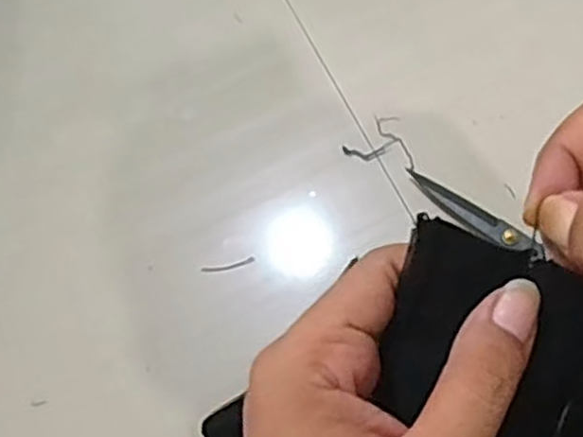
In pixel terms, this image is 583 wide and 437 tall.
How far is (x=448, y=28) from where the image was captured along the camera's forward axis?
0.68 m

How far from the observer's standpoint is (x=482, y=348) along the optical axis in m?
0.23

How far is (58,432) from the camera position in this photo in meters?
0.62

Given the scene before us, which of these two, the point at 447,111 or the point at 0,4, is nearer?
the point at 447,111

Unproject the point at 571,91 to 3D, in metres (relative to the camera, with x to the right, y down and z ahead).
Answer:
(0.246, -0.112, 0.628)

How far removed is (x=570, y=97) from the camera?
0.62m

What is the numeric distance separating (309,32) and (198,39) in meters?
0.10

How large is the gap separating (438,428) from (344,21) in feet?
1.76

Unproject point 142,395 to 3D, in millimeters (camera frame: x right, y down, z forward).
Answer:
(-107, 133, 616)

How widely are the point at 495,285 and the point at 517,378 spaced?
31mm

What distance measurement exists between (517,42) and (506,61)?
22 millimetres

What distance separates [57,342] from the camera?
0.64 m

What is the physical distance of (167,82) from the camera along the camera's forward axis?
2.363 feet

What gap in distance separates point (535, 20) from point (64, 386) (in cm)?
49.8

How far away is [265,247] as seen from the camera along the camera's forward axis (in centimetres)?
63.5

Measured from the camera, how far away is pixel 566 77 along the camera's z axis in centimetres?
63.2

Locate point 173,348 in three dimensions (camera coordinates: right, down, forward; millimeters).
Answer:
(-86, 100, 624)

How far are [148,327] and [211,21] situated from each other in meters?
0.29

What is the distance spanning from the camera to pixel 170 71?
28.55 inches
